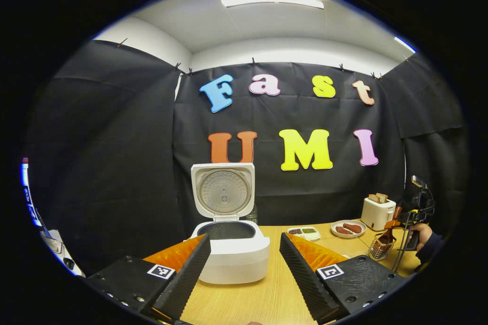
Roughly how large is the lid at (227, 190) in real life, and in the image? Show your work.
Actual span ≈ 22.4 cm
Endpoints: (193, 192), (253, 190)
Span in the image = √((253 - 193)² + (192 - 190)²) = 60 px
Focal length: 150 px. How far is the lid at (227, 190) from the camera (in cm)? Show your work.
Distance = focal length · actual span / span in the image = 150 · 22.4 / 60 = 56.0 cm
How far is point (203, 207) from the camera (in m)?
0.53
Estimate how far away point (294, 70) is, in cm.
86.1
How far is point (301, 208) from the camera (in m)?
0.86
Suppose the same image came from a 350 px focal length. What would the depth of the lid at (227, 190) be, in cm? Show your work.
Distance = focal length · actual span / span in the image = 350 · 22.4 / 60 = 130.7 cm
